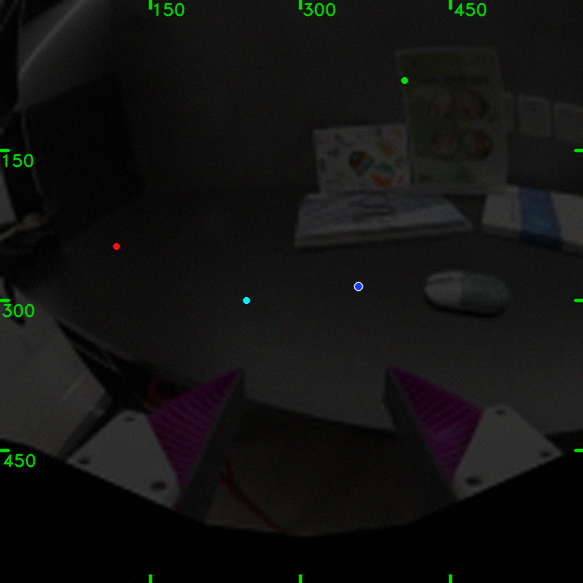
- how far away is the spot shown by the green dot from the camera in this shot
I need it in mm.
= 480
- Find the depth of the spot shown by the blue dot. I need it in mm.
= 406
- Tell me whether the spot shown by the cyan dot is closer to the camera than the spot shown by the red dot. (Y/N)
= Y
